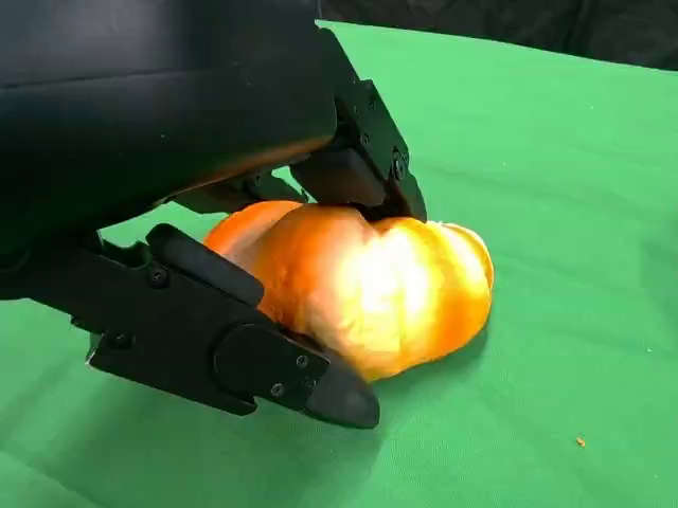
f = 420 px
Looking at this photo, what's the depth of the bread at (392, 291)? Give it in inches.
5.0 inches
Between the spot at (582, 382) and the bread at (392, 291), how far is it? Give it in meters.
0.078 meters
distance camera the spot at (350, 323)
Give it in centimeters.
12.0 centimeters
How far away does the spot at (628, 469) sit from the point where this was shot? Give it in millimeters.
123 millimeters
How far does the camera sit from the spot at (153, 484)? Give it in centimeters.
12.4 centimeters
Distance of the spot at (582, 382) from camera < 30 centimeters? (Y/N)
Y
